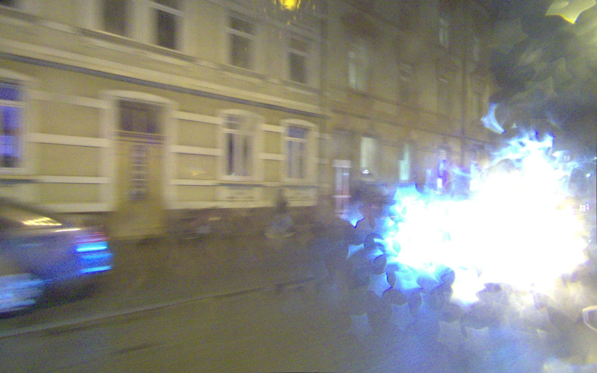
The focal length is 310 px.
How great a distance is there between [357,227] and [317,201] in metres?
3.82

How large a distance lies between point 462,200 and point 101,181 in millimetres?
8733

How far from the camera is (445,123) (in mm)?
17418

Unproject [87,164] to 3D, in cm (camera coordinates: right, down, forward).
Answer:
(-541, -60, 777)

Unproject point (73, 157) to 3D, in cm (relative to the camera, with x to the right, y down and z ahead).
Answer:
(-564, -75, 761)

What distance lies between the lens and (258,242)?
28.2ft

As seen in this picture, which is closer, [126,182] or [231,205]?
[126,182]

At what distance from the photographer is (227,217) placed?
32.2 ft

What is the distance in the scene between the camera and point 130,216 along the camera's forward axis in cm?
855

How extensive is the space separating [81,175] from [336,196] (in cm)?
882

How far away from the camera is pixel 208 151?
9552 millimetres

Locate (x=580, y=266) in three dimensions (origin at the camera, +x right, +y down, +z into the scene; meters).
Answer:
(5.74, 1.54, 6.29)

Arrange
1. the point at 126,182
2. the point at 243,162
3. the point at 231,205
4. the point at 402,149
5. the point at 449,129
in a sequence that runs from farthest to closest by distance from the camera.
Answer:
the point at 449,129, the point at 402,149, the point at 243,162, the point at 231,205, the point at 126,182

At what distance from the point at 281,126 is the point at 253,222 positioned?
3.48 metres

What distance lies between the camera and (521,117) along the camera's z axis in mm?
22391

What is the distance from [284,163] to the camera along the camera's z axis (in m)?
11.3

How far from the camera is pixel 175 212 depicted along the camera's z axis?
29.3 ft

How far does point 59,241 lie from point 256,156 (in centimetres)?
694

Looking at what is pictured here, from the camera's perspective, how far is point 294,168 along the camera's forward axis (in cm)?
1176

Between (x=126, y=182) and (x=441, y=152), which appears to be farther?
(x=441, y=152)

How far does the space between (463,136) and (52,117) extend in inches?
753

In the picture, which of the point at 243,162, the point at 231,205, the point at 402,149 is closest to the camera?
the point at 231,205

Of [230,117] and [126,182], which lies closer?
[126,182]
